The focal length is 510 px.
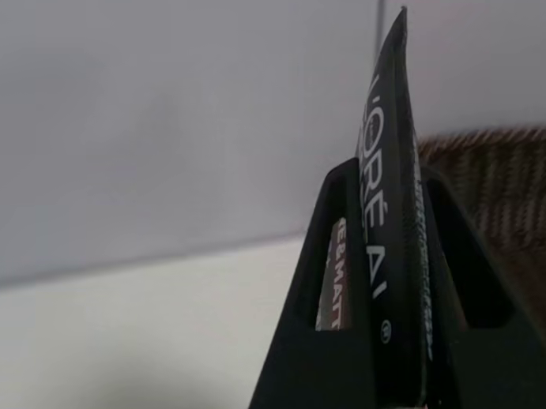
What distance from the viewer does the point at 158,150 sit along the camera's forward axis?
366 millimetres

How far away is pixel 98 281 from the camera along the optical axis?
0.440 metres

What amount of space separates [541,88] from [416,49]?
0.115 meters

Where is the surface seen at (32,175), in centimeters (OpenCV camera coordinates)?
(-16.3, -2.0, 37.1)

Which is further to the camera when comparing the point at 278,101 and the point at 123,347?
the point at 123,347

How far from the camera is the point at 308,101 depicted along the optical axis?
348 mm

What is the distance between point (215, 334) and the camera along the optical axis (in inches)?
15.50

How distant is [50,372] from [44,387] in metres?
0.011

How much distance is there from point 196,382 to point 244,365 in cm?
3.4

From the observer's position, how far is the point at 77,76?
1.051 ft

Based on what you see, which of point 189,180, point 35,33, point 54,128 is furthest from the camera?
point 189,180

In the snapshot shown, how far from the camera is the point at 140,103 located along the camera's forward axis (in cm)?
33.8

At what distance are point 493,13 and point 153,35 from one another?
0.216 meters

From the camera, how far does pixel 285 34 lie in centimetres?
31.2

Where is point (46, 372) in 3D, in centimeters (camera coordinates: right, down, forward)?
(-15.8, 11.8, 38.4)

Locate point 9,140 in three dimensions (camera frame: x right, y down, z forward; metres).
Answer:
(-0.168, -0.042, 0.348)

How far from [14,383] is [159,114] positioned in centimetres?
21.4

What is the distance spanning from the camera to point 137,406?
1.175 feet

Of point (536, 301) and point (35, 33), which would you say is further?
point (536, 301)

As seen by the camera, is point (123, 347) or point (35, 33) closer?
point (35, 33)

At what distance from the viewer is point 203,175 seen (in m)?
0.387

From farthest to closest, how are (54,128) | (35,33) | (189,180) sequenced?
(189,180) → (54,128) → (35,33)

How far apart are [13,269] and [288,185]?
0.228 meters
